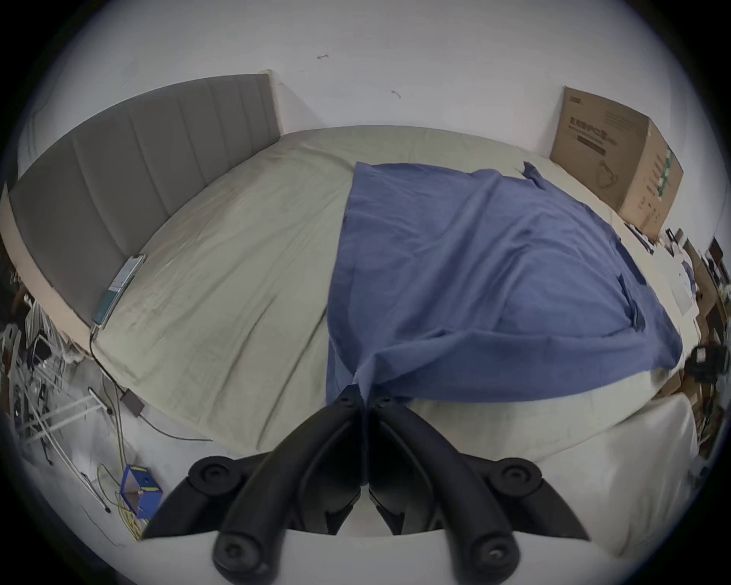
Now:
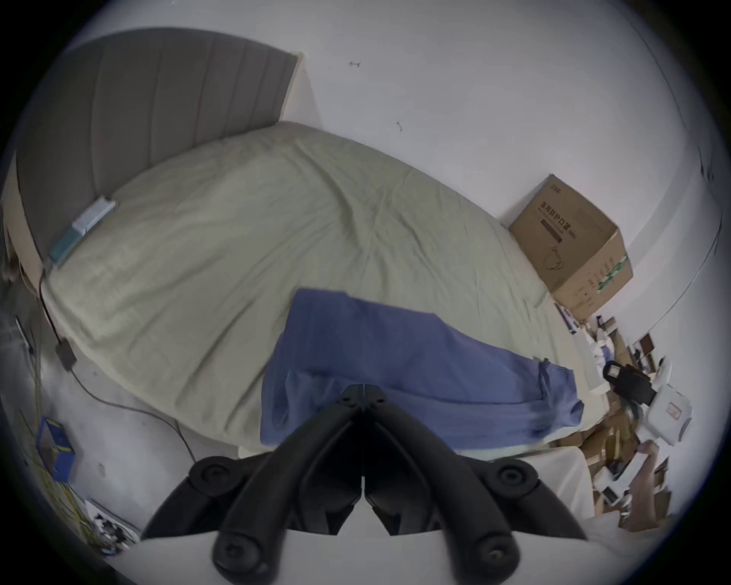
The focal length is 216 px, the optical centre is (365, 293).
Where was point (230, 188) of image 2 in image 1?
[243, 204]
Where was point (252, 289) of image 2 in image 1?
[276, 284]
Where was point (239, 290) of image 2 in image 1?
[262, 289]
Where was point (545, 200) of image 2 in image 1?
[572, 115]
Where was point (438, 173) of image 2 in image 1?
[456, 125]
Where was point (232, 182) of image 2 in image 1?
[245, 198]
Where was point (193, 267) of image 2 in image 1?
[215, 283]
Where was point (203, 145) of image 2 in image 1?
[213, 181]
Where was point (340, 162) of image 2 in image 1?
[350, 145]
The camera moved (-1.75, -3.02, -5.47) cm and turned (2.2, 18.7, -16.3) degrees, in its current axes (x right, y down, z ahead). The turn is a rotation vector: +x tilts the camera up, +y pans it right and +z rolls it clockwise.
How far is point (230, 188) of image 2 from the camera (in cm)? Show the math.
In image 1: (243, 204)
Lens distortion: too large to triangulate
Depth by eye ≈ 31.2 cm
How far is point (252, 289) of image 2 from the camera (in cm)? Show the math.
In image 1: (276, 284)
Lens distortion: too large to triangulate
Depth by eye ≈ 22.0 cm
